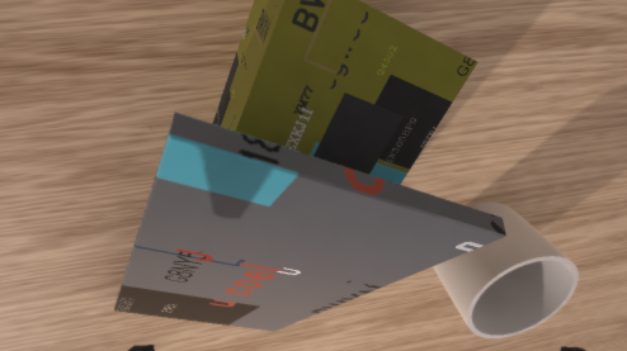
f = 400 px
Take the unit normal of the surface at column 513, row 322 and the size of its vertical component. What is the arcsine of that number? around 0 degrees
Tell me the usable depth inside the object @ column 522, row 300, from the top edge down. around 40 millimeters
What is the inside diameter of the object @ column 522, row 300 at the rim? around 52 millimeters
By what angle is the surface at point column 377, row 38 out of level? around 0 degrees
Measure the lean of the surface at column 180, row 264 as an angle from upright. around 61 degrees
